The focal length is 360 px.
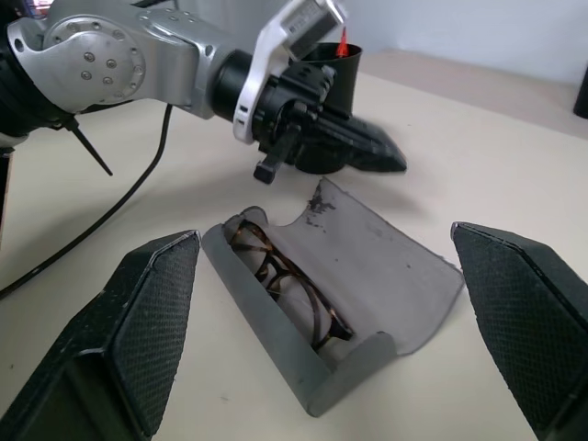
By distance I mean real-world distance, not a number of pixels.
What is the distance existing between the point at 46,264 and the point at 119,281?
0.897 ft

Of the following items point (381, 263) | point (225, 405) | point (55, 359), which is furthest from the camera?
point (381, 263)

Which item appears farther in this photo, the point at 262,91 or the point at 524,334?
the point at 262,91

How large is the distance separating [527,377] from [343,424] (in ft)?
0.415

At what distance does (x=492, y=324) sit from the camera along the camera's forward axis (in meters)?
0.082

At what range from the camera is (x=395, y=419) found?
17.3 cm

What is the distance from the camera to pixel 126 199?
13.86 inches

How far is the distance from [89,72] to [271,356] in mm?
205

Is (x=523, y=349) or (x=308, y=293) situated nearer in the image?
(x=523, y=349)

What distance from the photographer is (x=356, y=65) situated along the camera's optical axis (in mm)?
341

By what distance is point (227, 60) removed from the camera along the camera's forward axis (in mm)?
248

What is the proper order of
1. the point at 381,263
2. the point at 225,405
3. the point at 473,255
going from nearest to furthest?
the point at 473,255 → the point at 225,405 → the point at 381,263

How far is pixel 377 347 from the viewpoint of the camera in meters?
0.182

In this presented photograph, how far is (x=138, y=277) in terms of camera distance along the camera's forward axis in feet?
0.224

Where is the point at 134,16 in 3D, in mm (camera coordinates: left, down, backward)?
(97, -129, -227)

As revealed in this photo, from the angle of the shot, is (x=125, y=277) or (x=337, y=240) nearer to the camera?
(x=125, y=277)

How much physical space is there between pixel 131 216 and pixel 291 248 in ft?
0.515

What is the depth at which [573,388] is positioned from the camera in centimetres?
6.0

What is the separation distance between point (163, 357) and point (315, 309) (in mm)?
164

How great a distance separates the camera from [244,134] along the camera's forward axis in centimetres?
25.2

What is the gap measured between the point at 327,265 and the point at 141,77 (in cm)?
18.1

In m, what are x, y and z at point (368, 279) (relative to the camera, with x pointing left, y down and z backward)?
(-0.055, 0.040, -0.253)

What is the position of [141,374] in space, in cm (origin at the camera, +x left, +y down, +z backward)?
(2.6, 2.7, -6.4)
